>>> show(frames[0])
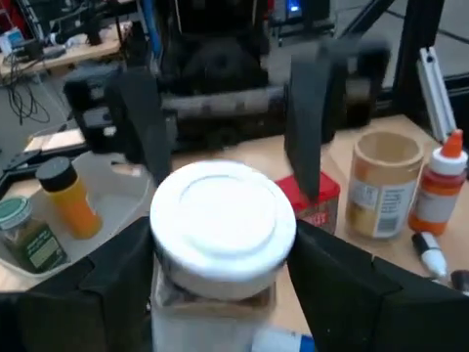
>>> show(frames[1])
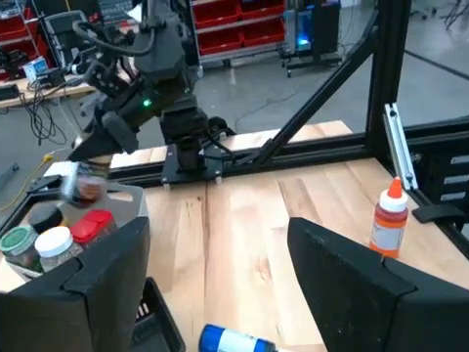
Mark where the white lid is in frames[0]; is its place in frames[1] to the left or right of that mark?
left
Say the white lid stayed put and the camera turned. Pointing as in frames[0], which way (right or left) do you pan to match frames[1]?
right
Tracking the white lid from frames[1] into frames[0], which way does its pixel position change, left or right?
right
